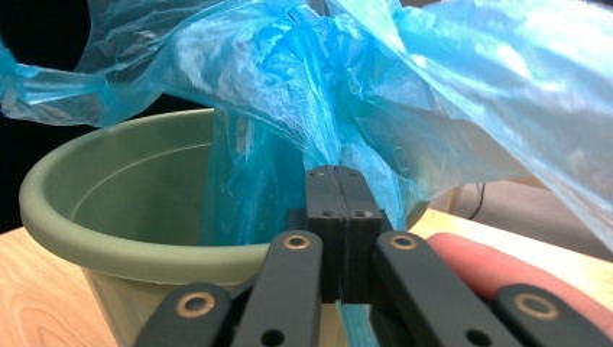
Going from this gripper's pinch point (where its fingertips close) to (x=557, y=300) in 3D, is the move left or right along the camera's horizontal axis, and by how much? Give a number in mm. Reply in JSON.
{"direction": "right", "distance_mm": 35}

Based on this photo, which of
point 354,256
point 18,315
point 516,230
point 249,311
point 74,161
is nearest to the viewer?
point 249,311

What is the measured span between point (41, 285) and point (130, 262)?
0.366 meters

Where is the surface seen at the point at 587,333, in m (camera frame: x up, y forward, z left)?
(-0.025, 0.049, -0.044)

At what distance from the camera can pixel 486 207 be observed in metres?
1.890

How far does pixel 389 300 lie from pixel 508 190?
2475 mm

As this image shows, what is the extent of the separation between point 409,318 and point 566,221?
7.484 feet

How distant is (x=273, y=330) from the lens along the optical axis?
0.049 metres

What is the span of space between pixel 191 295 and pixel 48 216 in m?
0.085

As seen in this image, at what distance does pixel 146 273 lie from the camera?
9.2cm

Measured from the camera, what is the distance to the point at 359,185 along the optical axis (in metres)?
0.095

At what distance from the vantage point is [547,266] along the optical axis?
16.08 inches

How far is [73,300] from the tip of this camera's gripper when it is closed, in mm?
358

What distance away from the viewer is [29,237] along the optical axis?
423mm

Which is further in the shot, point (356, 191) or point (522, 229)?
point (522, 229)

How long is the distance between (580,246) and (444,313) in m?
2.064

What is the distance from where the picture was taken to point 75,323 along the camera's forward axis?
0.305 metres

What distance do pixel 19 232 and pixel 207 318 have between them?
0.542 m

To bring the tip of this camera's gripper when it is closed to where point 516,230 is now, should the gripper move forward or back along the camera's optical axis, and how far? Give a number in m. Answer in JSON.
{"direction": "forward", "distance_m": 1.560}

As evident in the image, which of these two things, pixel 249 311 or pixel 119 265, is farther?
pixel 119 265

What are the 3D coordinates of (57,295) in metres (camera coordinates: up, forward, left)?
(-0.131, 0.334, 0.266)

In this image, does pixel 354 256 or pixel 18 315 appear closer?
pixel 354 256

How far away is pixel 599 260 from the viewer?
16.66 inches

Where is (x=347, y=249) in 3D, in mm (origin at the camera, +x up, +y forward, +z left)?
(-19, 80, -11)

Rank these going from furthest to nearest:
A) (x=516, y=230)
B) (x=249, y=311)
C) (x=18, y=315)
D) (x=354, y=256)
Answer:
1. (x=516, y=230)
2. (x=18, y=315)
3. (x=354, y=256)
4. (x=249, y=311)

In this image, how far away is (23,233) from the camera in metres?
0.431

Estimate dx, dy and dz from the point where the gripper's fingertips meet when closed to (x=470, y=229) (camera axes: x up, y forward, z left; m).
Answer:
(-0.077, 0.370, -0.247)
